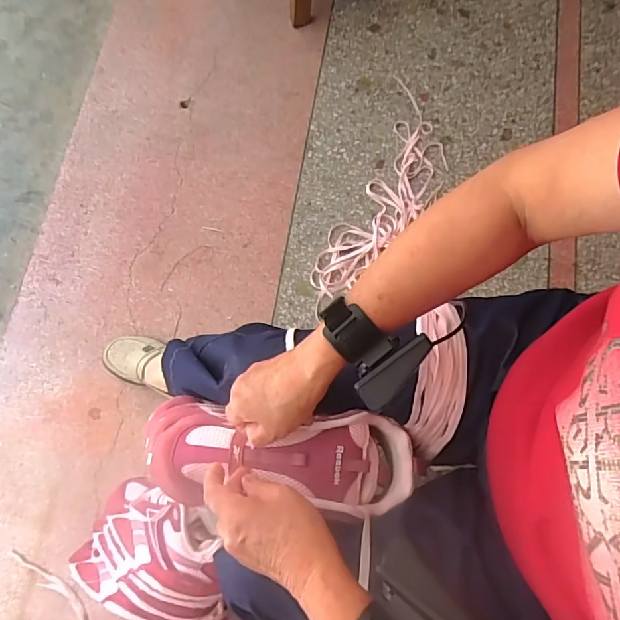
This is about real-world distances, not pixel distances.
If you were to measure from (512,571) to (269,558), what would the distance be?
0.229 metres

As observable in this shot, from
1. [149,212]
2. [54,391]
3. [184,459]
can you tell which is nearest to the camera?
[184,459]

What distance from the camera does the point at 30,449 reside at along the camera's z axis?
35.30 inches

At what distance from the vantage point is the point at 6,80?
1288mm

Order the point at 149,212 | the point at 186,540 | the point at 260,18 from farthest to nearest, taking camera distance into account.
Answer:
the point at 260,18, the point at 149,212, the point at 186,540

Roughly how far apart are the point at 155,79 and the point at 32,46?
0.453 metres

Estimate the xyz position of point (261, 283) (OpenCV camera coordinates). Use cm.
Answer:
(-9.9, -5.5, 97.8)

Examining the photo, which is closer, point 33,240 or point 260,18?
point 33,240

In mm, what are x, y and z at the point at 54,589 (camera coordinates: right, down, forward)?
(-441, 483, 832)

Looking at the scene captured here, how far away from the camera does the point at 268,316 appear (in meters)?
0.959

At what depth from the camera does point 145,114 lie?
45.06 inches

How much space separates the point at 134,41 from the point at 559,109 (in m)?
1.081

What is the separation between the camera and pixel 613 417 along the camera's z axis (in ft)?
0.763

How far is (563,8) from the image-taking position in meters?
1.294

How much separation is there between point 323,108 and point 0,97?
86.9cm

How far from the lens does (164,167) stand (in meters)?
1.083

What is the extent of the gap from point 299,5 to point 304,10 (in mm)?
18

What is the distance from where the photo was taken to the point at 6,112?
4.082 ft

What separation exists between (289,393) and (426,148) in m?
0.865

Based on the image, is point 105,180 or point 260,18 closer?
point 105,180

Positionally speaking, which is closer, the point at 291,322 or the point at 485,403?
the point at 485,403

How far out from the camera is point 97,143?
1.124 meters

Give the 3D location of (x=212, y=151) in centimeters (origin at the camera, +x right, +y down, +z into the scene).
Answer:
(-22.4, -36.3, 109.9)
